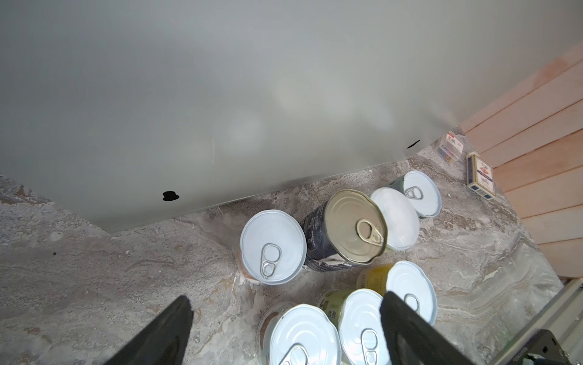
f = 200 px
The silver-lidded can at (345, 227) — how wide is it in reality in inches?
Looks like 3.5 inches.
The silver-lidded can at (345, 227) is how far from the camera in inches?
8.2 inches or so.
